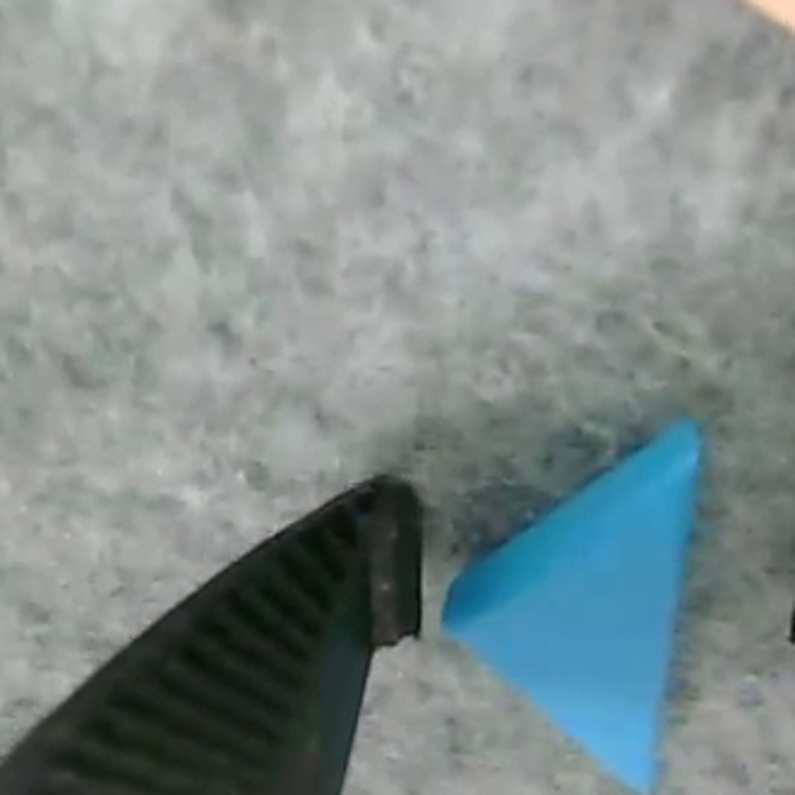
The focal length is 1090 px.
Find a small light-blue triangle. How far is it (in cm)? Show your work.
Pixel: (594, 611)
Edges: (456, 578), (677, 609)
Apparent size = sqrt((677 - 456)**2 + (609 - 578)**2) = 223 px
Real size ~ 2.6 cm
Depth = focal length * real size / apparent size = 1090 * 2.6 / 223 = 12.7 cm
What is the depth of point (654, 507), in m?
0.12
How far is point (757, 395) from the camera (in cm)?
11.6
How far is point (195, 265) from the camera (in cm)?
11.2
